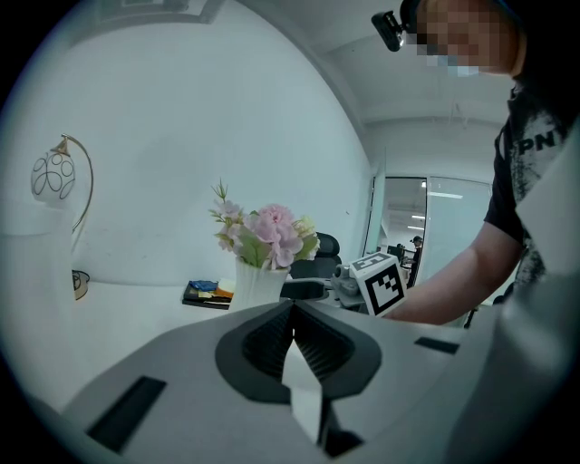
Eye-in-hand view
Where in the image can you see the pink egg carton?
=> I don't see the pink egg carton anywhere in the frame.
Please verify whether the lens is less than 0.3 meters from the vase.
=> yes
